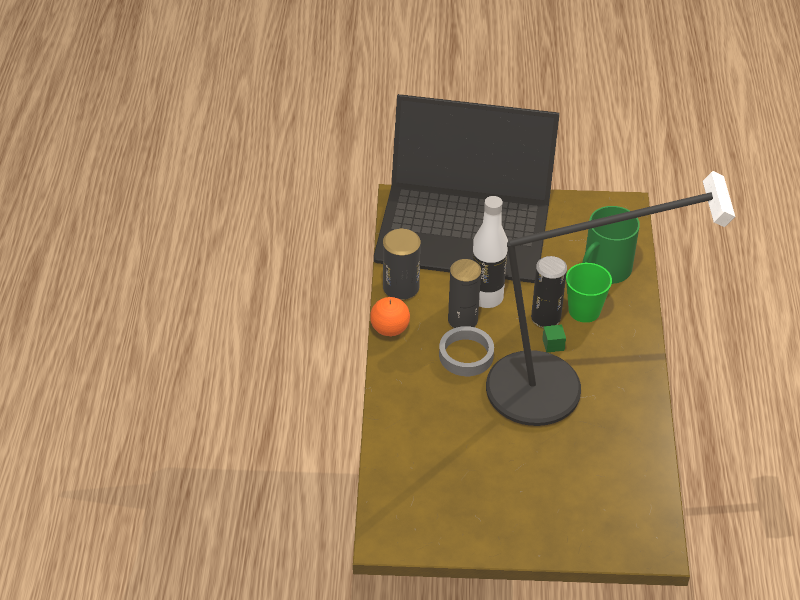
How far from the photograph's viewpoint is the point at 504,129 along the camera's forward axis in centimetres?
289.3

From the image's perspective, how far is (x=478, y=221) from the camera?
114.83 inches

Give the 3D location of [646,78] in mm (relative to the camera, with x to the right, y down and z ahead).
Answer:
(668, -600, 4209)

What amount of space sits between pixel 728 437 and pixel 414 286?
95.5 centimetres

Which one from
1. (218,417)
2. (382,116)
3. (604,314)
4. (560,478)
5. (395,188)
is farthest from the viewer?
(382,116)

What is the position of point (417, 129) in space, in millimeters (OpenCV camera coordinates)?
(33, -321, 2920)

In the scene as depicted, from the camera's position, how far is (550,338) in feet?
8.820

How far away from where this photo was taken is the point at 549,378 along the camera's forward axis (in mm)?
2645

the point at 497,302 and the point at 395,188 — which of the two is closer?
the point at 497,302

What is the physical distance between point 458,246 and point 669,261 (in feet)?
3.320

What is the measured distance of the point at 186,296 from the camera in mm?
3634

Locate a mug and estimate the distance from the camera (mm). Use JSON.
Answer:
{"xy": [613, 243], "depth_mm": 2751}

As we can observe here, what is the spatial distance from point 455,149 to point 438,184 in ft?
0.264

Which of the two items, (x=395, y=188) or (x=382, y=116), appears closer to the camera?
(x=395, y=188)

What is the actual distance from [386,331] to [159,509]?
2.617 ft

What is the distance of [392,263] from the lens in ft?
8.943

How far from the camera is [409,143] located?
293.6 centimetres

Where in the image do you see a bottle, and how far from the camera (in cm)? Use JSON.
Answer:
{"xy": [491, 254], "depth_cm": 268.3}

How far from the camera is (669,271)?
3.705 meters
